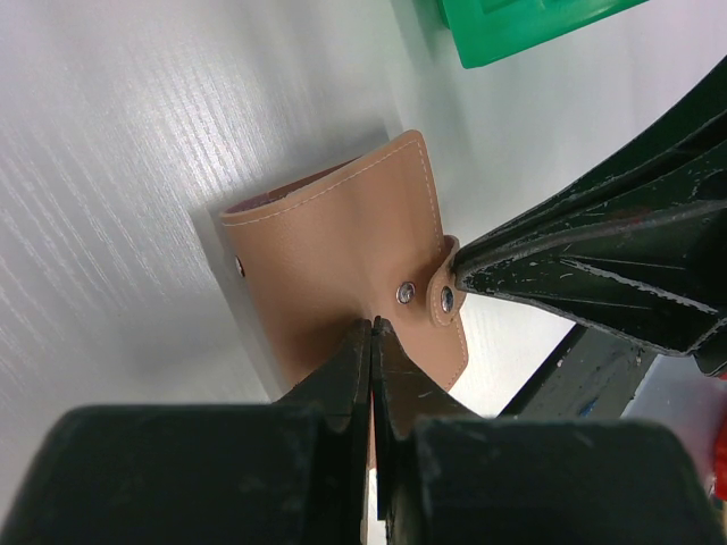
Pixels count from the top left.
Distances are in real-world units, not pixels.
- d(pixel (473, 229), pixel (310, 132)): 9.8 cm
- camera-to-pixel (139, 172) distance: 11.3 cm
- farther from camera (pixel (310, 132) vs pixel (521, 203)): Pixel (521, 203)
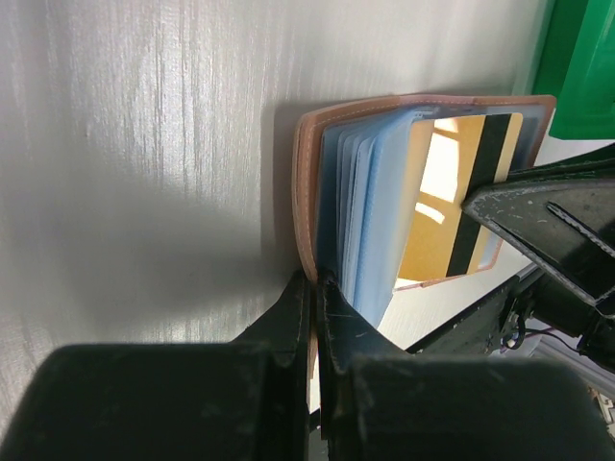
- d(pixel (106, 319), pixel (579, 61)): 25.1 cm
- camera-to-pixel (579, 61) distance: 20.0 cm
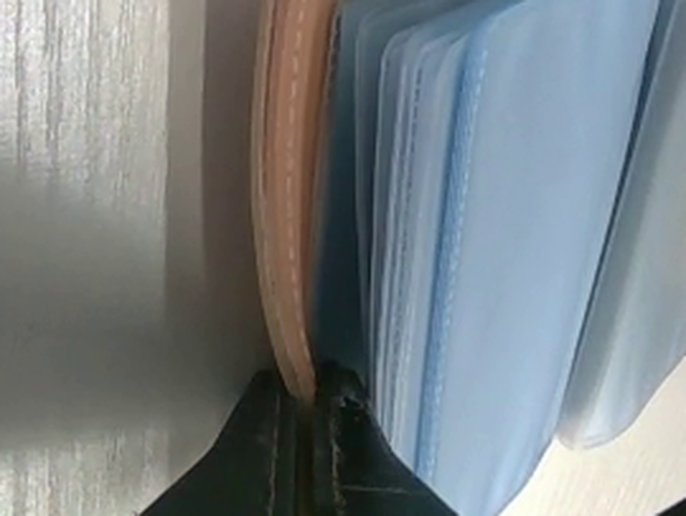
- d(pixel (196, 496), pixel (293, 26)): 5.3 cm
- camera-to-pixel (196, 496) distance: 9.3 cm
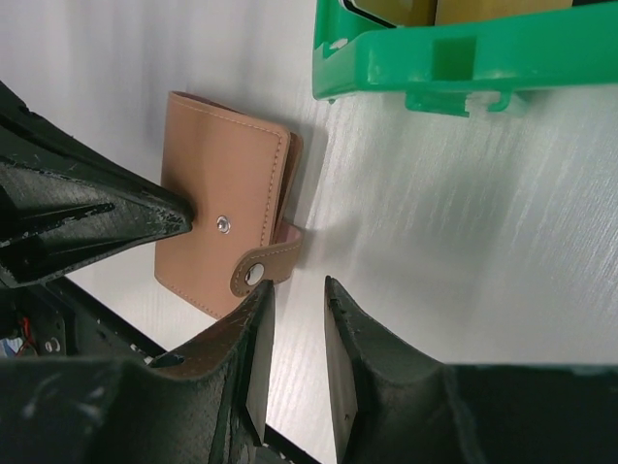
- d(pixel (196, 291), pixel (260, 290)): 9.4 cm
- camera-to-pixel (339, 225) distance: 16.9 cm
